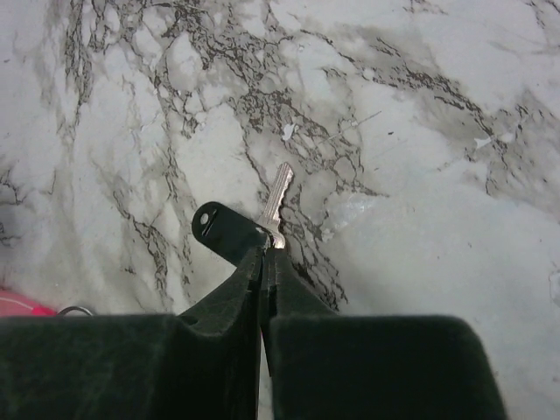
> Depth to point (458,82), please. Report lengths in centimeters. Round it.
I'd say 15 cm.
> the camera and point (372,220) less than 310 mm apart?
yes
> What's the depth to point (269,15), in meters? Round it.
0.19 m.
